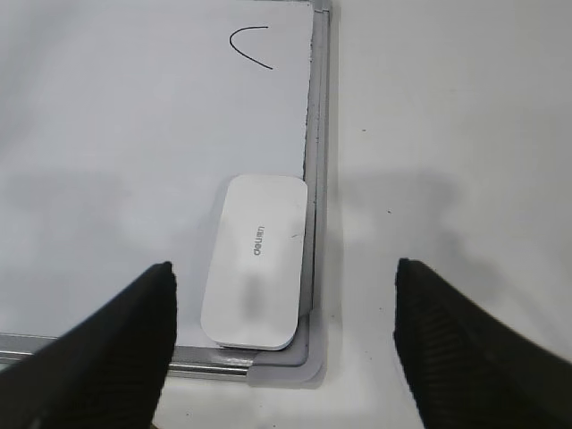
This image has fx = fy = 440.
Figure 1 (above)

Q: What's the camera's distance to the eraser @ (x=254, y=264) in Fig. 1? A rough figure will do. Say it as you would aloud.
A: Twenty-eight centimetres
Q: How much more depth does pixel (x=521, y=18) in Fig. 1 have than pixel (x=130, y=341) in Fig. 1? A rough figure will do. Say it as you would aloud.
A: Forty centimetres
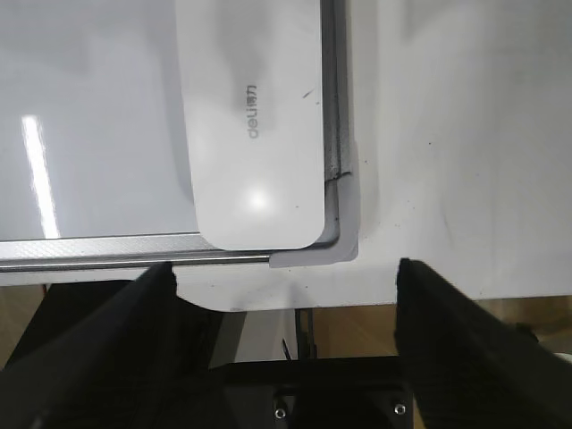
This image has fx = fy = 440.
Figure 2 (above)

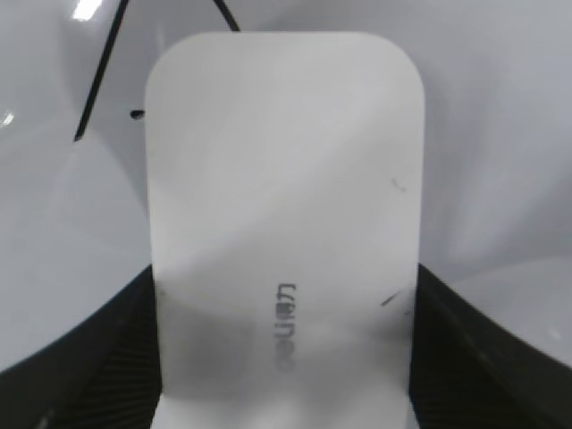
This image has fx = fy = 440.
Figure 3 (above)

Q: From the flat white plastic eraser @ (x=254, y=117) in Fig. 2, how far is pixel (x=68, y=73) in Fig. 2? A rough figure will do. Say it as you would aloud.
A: Eleven centimetres
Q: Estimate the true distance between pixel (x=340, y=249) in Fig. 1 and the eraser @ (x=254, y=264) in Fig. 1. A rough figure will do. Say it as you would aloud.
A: Eight centimetres
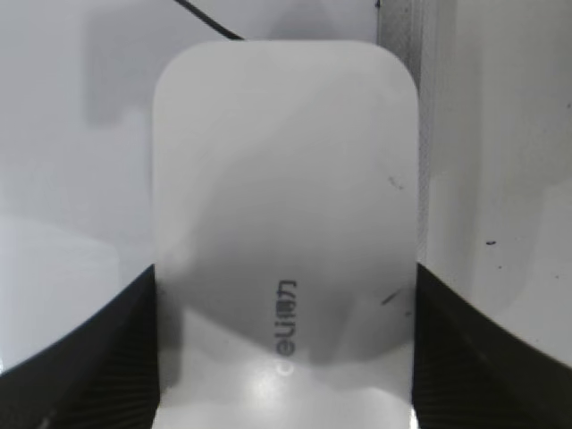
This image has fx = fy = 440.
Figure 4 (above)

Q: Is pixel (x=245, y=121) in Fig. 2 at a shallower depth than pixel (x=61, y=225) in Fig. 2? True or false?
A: True
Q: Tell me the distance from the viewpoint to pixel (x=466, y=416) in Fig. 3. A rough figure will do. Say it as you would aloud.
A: Eight centimetres
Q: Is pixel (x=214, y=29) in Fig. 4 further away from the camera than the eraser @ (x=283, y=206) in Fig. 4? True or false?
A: True
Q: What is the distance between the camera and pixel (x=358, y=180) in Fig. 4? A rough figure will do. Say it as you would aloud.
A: Ten centimetres
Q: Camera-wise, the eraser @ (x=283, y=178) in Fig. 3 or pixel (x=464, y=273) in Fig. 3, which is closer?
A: The eraser @ (x=283, y=178) in Fig. 3
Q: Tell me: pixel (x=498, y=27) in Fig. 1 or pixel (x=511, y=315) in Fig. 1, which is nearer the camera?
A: Pixel (x=511, y=315) in Fig. 1
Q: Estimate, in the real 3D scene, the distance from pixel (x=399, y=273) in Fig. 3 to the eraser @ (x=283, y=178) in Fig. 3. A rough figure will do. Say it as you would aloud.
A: Three centimetres
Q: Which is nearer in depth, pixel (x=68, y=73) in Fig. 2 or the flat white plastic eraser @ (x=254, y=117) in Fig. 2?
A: The flat white plastic eraser @ (x=254, y=117) in Fig. 2
